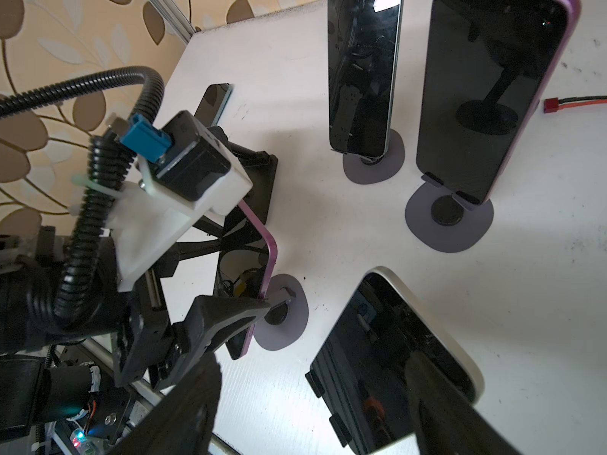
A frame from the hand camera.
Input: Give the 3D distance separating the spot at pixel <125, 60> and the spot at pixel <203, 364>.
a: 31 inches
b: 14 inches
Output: a
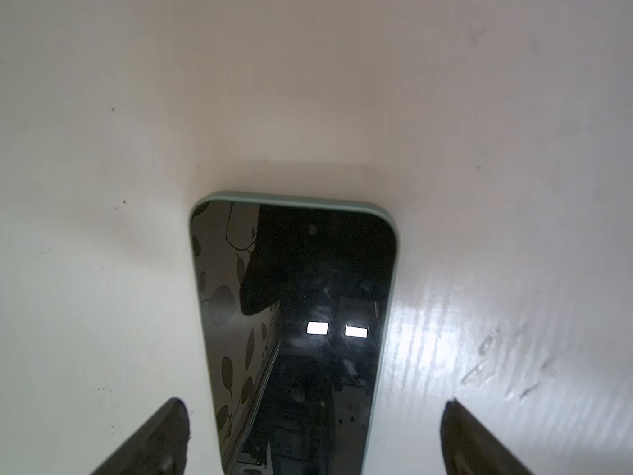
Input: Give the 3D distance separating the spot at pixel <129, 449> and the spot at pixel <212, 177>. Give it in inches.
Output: 3 inches
